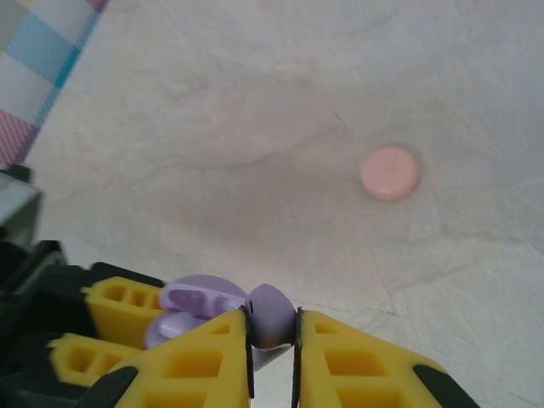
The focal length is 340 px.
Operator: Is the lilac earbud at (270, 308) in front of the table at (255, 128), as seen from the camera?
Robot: Yep.
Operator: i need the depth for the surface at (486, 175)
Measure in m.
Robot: About 0.278 metres.
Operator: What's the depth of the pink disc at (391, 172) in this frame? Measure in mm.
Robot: About 291 millimetres.
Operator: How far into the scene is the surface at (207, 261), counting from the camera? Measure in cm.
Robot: About 36.2 centimetres.
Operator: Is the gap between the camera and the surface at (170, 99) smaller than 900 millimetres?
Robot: Yep.
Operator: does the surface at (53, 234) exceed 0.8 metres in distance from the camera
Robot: Nope.
